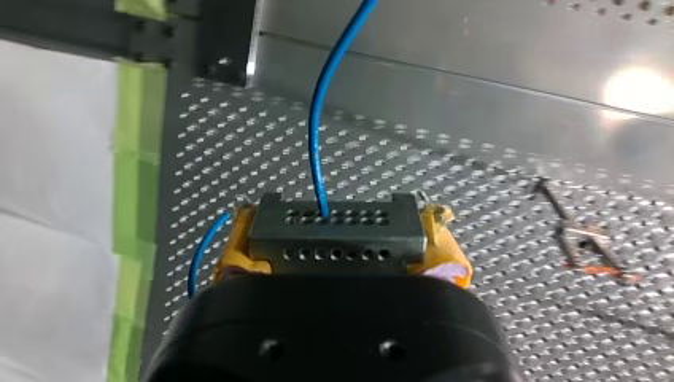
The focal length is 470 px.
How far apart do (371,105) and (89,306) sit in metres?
0.423

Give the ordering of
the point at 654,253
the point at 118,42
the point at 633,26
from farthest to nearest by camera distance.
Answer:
the point at 118,42
the point at 654,253
the point at 633,26

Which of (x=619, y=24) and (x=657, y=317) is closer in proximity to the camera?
(x=619, y=24)

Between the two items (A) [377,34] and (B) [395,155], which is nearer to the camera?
(A) [377,34]

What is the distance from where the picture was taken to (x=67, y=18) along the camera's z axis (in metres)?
0.470

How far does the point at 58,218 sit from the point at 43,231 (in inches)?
1.14

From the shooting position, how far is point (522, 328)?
0.482 metres

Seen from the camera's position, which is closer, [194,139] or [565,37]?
[565,37]

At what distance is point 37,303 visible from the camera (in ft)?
1.965

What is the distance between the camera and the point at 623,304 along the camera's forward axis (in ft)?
1.490

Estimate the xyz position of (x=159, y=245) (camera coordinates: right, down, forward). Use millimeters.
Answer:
(-197, 55, 533)

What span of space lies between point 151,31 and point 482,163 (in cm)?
33.3

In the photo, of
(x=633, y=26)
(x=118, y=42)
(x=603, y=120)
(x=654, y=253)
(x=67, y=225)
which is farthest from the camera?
(x=67, y=225)

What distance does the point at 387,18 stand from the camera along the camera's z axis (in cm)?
41.1

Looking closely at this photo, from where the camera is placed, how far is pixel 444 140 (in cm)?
43.5

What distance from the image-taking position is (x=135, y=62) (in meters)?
0.465

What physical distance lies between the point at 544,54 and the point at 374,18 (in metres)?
0.145

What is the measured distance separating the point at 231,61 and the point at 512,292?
0.351 m

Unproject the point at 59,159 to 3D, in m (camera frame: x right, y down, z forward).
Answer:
(-0.301, -0.040, 0.521)

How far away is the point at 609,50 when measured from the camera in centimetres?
38.7

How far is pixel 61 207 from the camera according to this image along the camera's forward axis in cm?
54.2

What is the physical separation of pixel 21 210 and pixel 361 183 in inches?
15.81

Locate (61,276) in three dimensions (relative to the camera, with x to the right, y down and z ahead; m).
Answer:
(-0.331, 0.095, 0.576)
